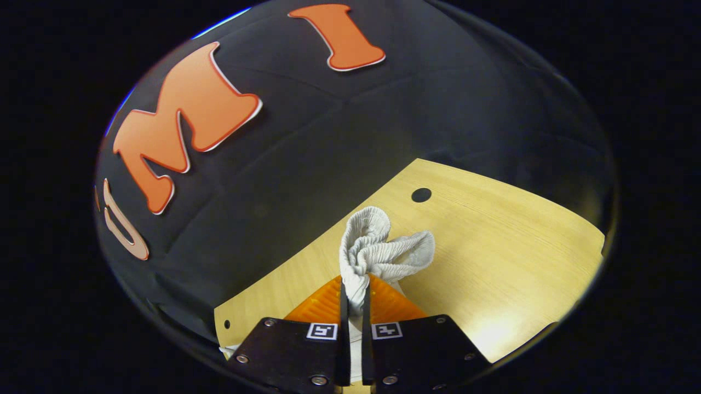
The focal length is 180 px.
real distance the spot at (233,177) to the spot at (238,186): 3.0 centimeters
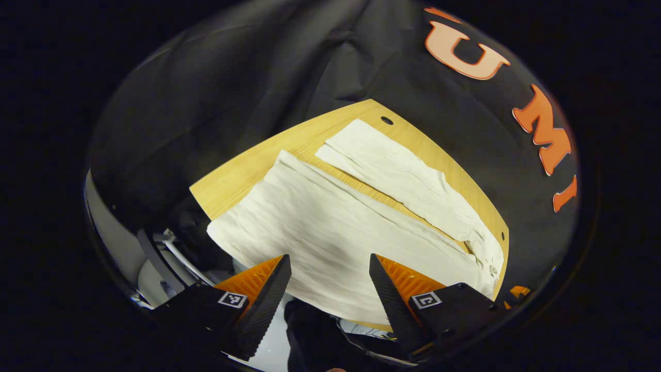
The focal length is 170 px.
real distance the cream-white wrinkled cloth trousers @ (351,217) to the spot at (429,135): 67.1 centimeters
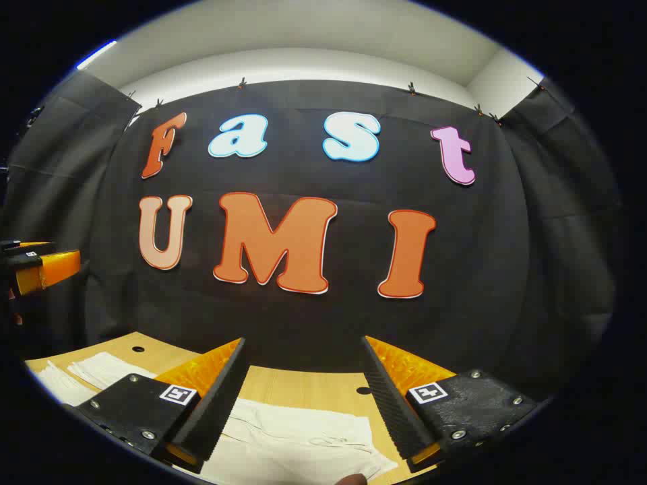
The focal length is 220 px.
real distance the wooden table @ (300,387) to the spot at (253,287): 40.1 centimeters
